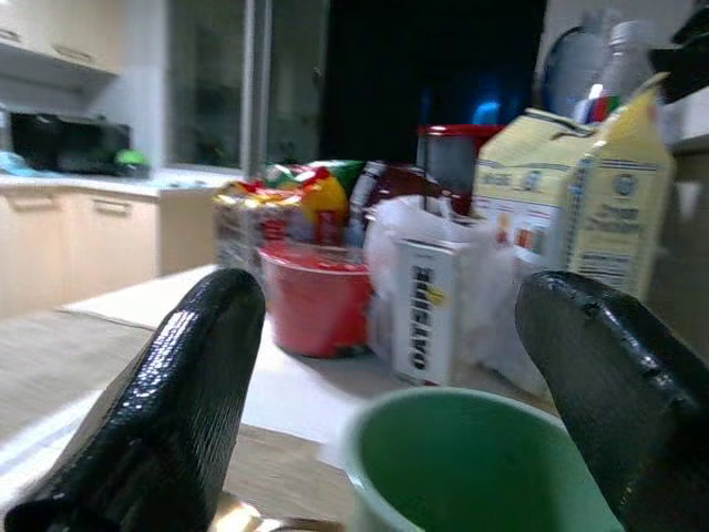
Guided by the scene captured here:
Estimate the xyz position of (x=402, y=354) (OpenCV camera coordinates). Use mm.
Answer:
(37, 71, 340)

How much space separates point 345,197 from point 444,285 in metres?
0.251

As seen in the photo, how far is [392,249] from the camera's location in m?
0.330

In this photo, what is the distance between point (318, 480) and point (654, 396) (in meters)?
0.210

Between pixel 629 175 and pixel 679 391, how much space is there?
28.5cm

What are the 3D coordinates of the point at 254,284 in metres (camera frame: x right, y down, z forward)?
(-0.021, 0.005, 0.094)

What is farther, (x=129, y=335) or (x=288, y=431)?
(x=129, y=335)

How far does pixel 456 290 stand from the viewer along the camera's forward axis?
11.97 inches

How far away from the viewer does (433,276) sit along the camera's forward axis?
1.006 feet

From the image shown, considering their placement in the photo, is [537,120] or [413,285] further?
[537,120]

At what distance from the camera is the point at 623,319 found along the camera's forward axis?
0.071m

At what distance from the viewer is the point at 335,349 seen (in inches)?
15.06

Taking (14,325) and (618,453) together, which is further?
(14,325)

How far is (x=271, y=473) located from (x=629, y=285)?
26.8cm

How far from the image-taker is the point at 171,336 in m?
0.067

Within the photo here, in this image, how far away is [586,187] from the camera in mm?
295

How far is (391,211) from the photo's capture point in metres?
0.330

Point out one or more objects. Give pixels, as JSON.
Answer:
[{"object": "cup", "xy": [465, 466]}]
